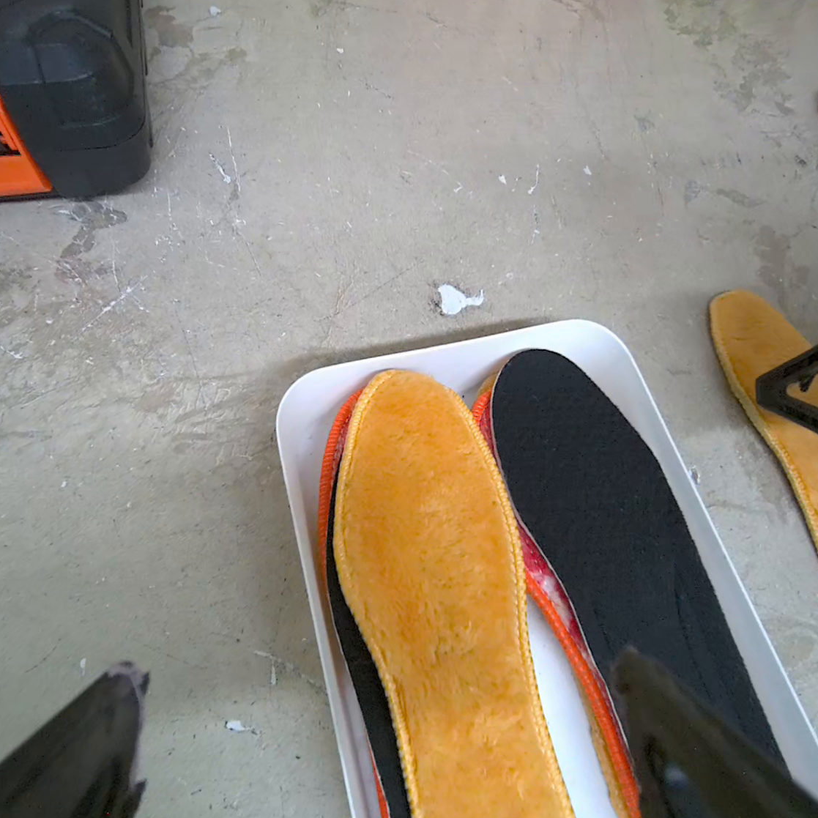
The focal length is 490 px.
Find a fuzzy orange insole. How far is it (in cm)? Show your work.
Position in the image: (427, 551)
Opposite edges: (366, 641), (525, 607)
Span in the image = √((525 − 366)² + (641 − 607)²) = 163 px
True span ≈ 6.7 cm
Depth = focal length × true span ÷ span in the image = 490 × 6.7 ÷ 163 = 20.1 cm
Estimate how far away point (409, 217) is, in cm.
32.9
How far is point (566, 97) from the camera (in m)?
0.404
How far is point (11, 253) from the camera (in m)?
0.274
